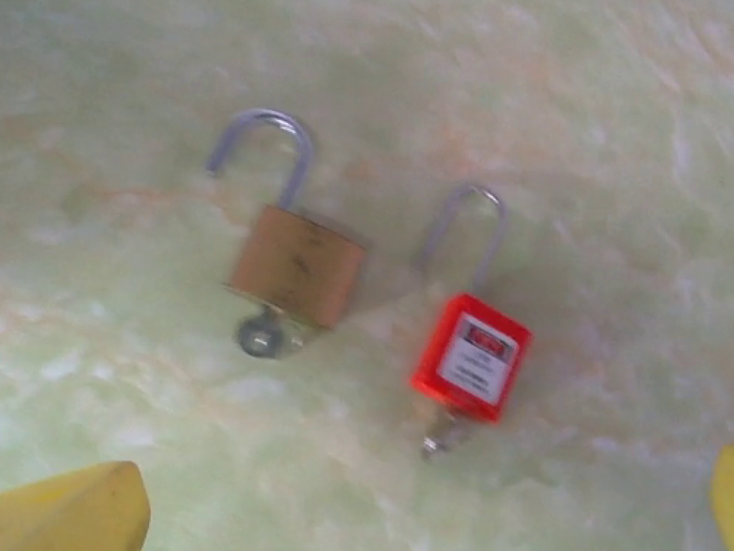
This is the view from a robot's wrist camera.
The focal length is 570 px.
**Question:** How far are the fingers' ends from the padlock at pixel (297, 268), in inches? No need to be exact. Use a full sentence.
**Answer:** Right now, the padlock at pixel (297, 268) is 6 inches from the gripper tips.

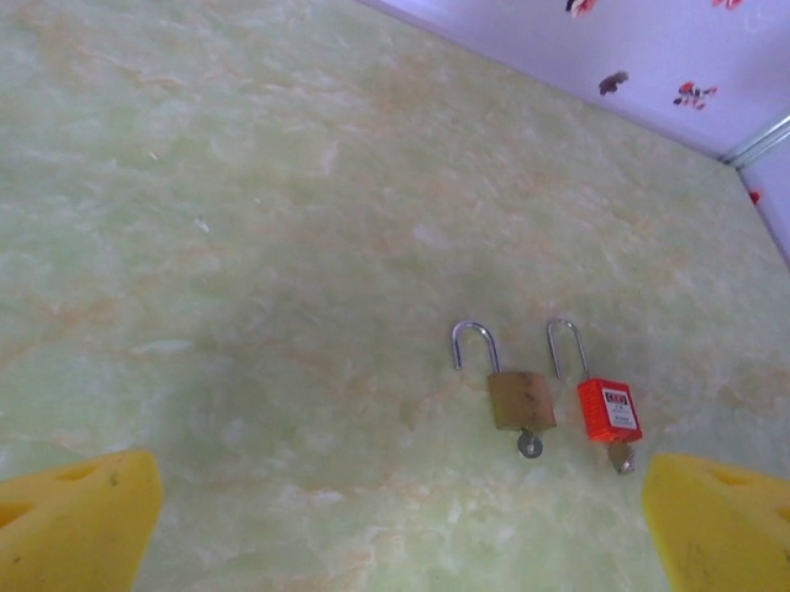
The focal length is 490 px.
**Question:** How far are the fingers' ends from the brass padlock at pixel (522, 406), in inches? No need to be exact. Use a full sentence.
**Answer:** Right now, the brass padlock at pixel (522, 406) is 10 inches from the gripper tips.

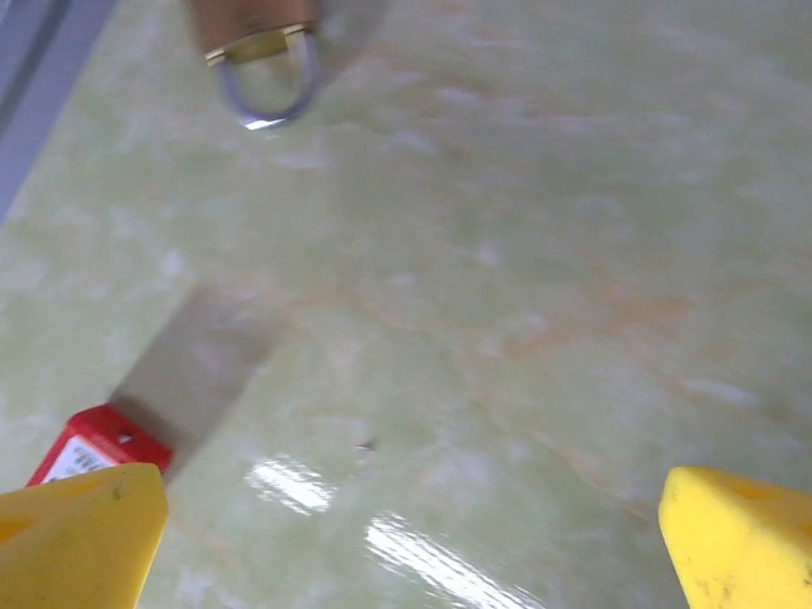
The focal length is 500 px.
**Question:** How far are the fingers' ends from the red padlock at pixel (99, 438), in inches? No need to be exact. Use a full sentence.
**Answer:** Right now, the red padlock at pixel (99, 438) is 6 inches from the gripper tips.

